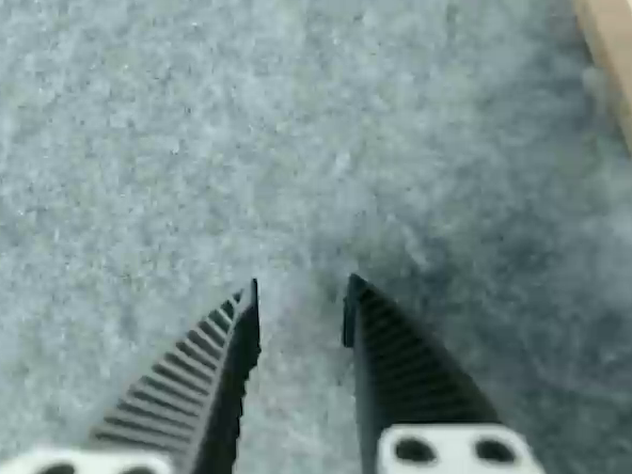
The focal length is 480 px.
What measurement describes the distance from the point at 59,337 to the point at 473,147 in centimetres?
12.9

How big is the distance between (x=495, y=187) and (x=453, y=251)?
0.02 metres

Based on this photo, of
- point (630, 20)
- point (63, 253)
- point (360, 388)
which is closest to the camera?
point (360, 388)

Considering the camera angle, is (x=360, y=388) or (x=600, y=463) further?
(x=600, y=463)

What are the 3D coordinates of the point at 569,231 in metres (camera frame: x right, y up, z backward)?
(0.064, 0.002, -0.127)

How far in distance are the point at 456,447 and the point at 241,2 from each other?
0.419 ft

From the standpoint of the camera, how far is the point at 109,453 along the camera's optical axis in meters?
0.06

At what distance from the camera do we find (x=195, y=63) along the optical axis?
14.1 cm

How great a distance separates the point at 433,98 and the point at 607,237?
2.22 inches

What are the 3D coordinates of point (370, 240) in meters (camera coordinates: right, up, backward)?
(0.015, -0.001, -0.132)

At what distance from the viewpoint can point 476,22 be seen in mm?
132

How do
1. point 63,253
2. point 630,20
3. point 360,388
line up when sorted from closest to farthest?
1. point 360,388
2. point 630,20
3. point 63,253

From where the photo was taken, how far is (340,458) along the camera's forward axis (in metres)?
0.13

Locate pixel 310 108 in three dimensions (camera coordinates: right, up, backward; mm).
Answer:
(-2, 36, -136)

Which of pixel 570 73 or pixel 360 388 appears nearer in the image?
pixel 360 388

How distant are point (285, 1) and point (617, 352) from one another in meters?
0.13

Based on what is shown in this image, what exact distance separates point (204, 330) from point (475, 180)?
0.08 m

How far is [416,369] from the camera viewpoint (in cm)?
8.6

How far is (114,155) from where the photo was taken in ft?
0.47

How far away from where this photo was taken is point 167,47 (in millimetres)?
143

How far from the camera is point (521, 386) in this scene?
0.12 meters

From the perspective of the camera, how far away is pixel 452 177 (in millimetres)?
131
